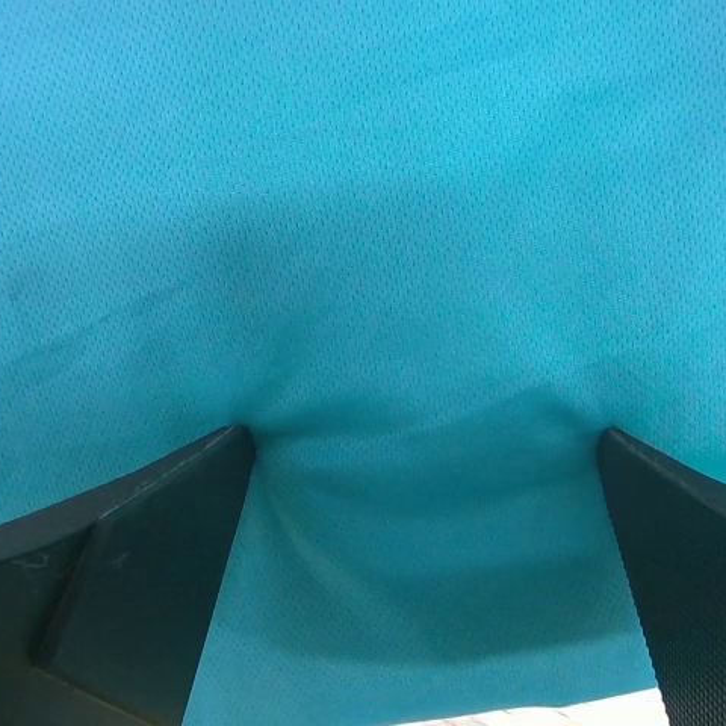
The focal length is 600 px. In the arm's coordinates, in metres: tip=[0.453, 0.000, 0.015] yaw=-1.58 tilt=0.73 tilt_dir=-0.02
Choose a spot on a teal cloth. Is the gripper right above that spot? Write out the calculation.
Teal cloth: at (428, 242)
Where the gripper would land: (419, 440)
Error right in the image ≈ 0.003 m
Error up in the image ≈ 0.048 m
Image right, in the arm's axes = (cos(yaw), sin(yaw)) = (cos(-1.58), sin(-1.58)) = (-0.009, -1.000)
Image up, in the arm's axes = (-sin(yaw), cos(yaw)) = (1.000, -0.009)
Move = error right × image right + error up × image up = 0.003 × (-0.009, -1.000) + 0.048 × (1.000, -0.009) = (0.048, -0.003) m
Goal = tip + move = (0.453, 0.000) + (0.048, -0.003) = (0.501, -0.003) m
Distance to move = √(0.048² + (-0.003)²) = 0.048 m
Lined up (within 0.02 m)? 0.048 ≥ 0.02, so no
